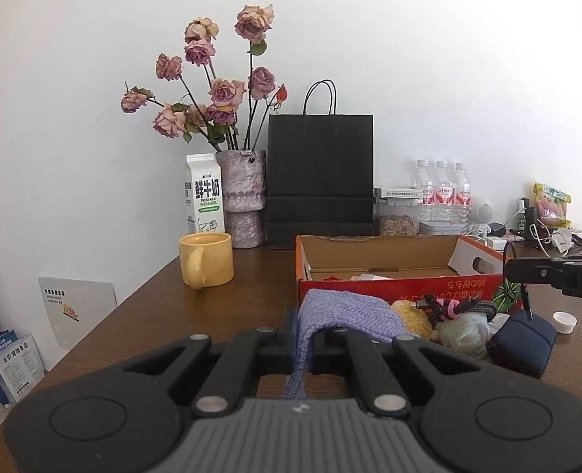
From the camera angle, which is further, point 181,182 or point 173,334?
point 181,182

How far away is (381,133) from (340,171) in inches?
8.02

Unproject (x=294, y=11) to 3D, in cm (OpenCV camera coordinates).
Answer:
(0.3, -66.0, 71.5)

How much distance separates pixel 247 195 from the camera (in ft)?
2.35

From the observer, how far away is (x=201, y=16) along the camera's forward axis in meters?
0.72

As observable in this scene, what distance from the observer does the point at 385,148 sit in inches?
31.25

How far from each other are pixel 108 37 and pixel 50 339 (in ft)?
4.09

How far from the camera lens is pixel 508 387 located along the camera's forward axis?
5.3 cm

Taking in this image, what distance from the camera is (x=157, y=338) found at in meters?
0.34

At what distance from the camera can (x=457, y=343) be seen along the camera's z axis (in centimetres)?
25.5

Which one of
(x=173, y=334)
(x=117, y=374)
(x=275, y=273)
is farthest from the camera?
(x=275, y=273)

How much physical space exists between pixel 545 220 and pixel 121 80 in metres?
1.47

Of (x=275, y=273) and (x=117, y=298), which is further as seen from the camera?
(x=117, y=298)

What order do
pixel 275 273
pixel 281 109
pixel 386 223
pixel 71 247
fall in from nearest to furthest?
1. pixel 275 273
2. pixel 386 223
3. pixel 281 109
4. pixel 71 247

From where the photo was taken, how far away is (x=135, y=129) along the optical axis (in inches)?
31.52

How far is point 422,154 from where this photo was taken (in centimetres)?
79.2

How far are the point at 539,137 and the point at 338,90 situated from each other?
732mm

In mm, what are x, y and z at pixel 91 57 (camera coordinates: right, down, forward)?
(-698, -617, 747)

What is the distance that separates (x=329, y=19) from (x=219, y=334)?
2.810 ft

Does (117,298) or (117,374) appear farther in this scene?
(117,298)

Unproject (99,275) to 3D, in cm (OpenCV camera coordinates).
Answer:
(-66.7, 13.1, 90.3)

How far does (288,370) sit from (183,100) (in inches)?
34.07

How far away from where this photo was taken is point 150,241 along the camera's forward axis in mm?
870
